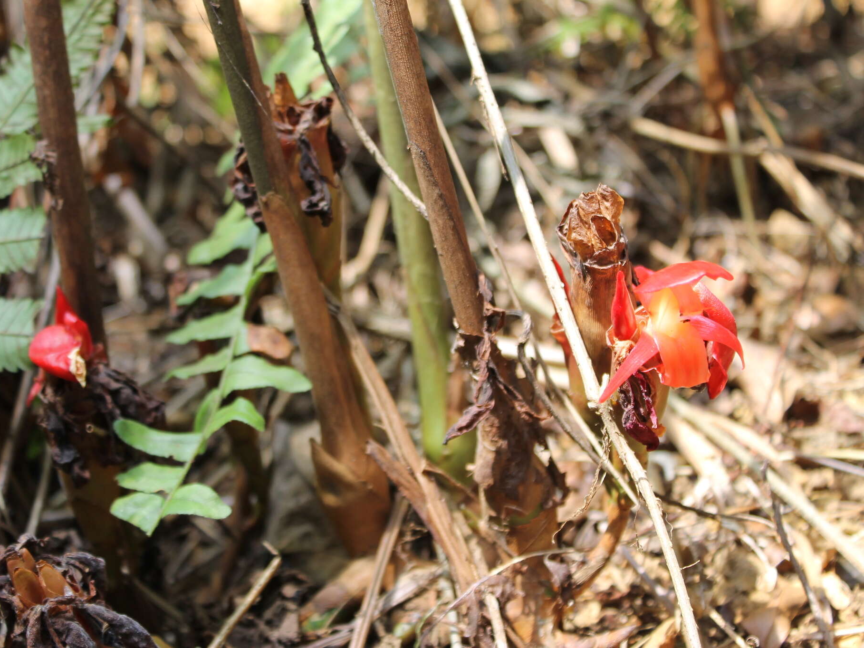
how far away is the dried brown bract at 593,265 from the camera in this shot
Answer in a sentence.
Relative to the camera, the dried brown bract at 593,265 sits at a depth of 44.4 centimetres.
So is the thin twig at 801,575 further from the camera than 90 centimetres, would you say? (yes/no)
No.
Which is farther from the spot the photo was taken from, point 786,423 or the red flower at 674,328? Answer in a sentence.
Comparing how far point 786,423 and the red flower at 674,328 are from the camera, the farther is point 786,423.
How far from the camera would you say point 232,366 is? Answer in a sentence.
The picture puts point 232,366 at a depth of 57.4 centimetres.
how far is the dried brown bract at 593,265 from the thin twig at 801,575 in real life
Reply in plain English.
Straight-line distance, the thin twig at 801,575 to the dried brown bract at 593,265: 18.6 centimetres.
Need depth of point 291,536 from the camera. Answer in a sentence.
Point 291,536 sits 60.6 centimetres from the camera.
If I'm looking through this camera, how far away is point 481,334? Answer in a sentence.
The camera depth at point 481,334 is 49.2 centimetres.
